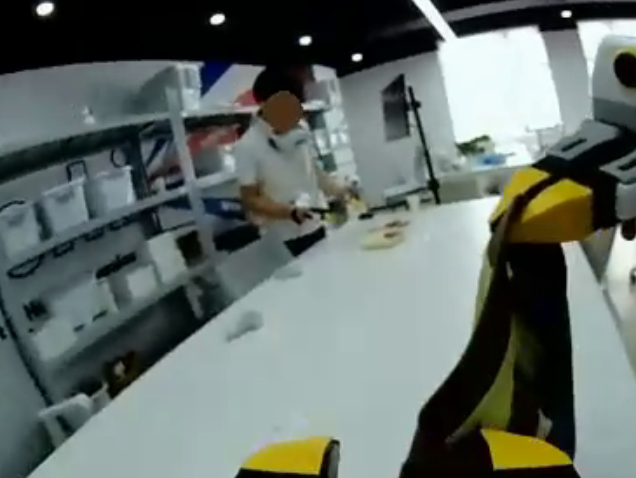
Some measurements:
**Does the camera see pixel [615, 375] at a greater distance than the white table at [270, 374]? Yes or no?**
No.

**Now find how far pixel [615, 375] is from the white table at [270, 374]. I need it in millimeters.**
694 millimeters.

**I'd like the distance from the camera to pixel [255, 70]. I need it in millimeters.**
4242 millimeters.

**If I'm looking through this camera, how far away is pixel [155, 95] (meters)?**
2.644 meters.

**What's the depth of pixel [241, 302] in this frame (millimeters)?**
1352 millimeters.

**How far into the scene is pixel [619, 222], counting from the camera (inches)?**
5.8 inches.

